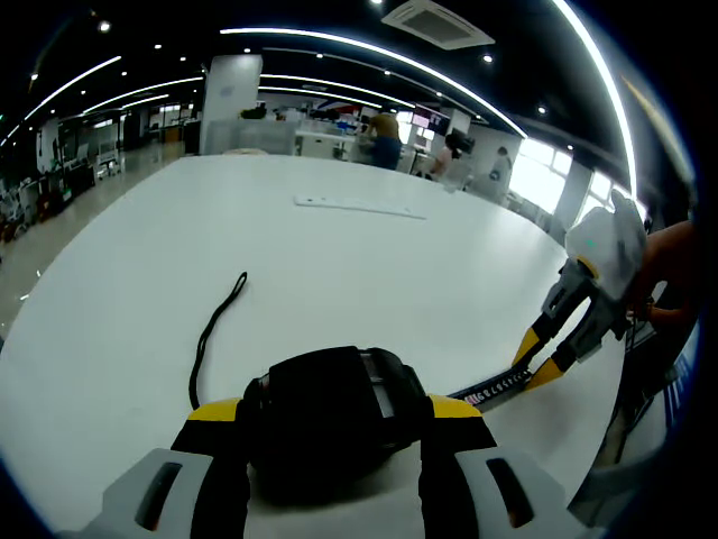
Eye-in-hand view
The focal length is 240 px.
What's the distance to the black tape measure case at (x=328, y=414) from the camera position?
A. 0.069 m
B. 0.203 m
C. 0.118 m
A. 0.069 m
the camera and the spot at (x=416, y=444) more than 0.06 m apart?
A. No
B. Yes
B. Yes
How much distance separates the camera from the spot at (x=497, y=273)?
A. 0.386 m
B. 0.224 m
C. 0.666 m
A. 0.386 m
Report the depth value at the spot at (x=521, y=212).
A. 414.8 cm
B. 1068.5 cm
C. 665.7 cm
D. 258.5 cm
A. 414.8 cm
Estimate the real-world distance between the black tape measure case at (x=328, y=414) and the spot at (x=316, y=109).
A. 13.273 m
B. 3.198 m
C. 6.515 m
C. 6.515 m
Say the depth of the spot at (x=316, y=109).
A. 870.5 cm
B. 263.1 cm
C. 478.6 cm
C. 478.6 cm
